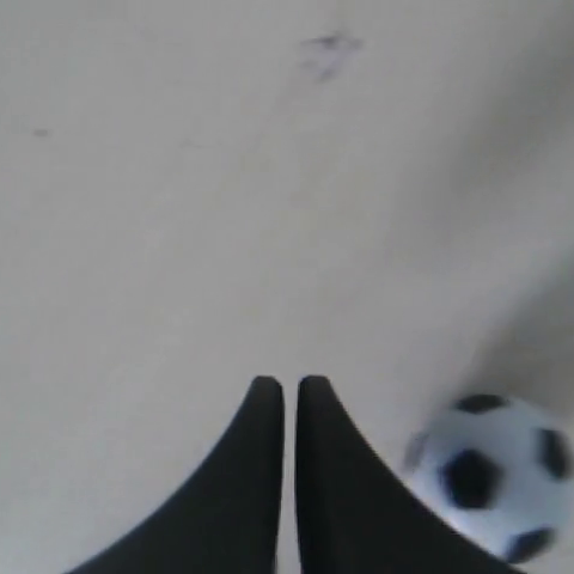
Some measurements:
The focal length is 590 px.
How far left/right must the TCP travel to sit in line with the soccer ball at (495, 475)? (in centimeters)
right: 3.9
